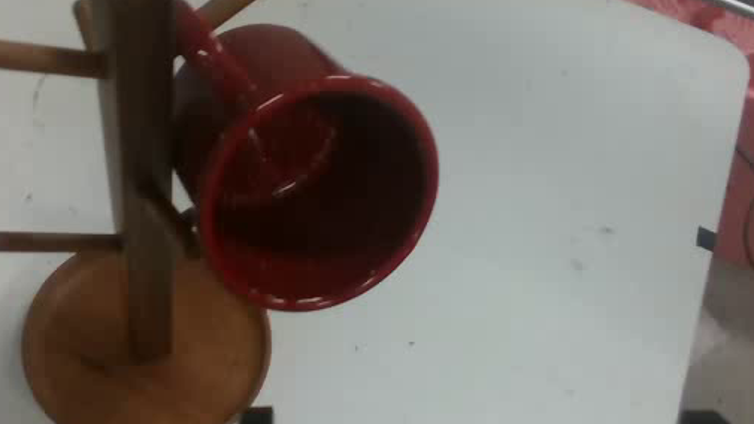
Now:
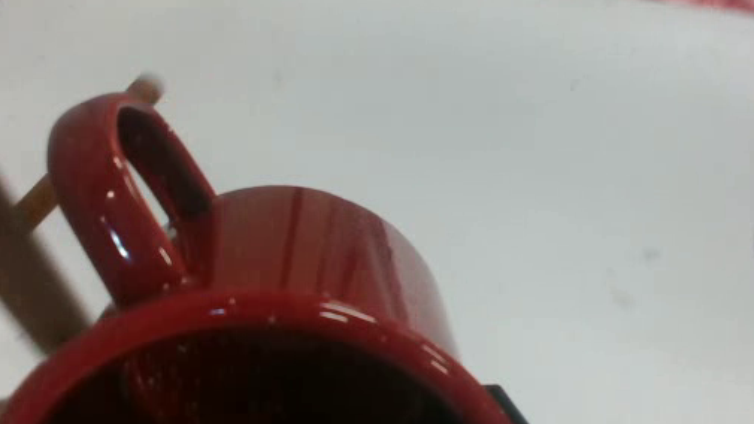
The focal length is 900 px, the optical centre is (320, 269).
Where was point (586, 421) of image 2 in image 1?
[528, 363]
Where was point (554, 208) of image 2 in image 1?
[530, 176]
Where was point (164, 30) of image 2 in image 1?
out of view
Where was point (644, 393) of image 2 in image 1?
[581, 347]
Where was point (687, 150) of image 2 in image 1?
[651, 149]
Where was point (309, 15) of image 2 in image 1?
out of view
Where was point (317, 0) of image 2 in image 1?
out of view
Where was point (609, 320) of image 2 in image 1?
[562, 281]
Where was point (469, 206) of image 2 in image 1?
[456, 160]
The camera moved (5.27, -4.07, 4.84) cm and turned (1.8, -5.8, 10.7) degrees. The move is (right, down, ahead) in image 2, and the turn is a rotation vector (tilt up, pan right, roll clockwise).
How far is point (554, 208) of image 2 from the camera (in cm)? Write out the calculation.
In image 1: (530, 176)
Lens distortion: small
Corrected for the turn = (530, 176) rotated by (-1.8, 5.8, -10.7) degrees = (608, 155)
Disparity in x = 608 − 554 = 54 px
Pixels from centre = 608 − 320 = 288 px
Depth = (focal length × move right − pixels from centre × move ahead) ÷ disparity = (900 × 5.27 − 288 × 4.84) ÷ 54 = (4743 − 1393.92) ÷ 54 = 3349.08 ÷ 54 = 62.0 cm
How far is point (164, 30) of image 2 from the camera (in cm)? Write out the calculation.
In image 1: out of view, so can't triangulate
Depth by eye ≈ 71.3 cm
